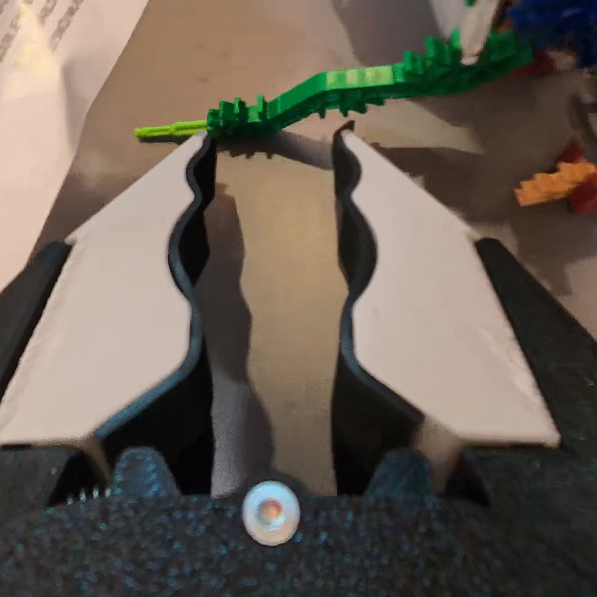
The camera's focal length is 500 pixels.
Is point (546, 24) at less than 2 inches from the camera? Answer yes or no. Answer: No.
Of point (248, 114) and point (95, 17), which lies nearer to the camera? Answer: point (95, 17)
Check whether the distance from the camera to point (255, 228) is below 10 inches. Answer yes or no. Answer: Yes.
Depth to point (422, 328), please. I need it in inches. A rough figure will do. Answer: 3
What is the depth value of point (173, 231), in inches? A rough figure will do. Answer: 4
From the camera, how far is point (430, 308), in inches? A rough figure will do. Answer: 3
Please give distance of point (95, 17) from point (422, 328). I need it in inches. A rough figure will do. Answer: 3
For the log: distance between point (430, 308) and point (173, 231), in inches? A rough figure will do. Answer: 2
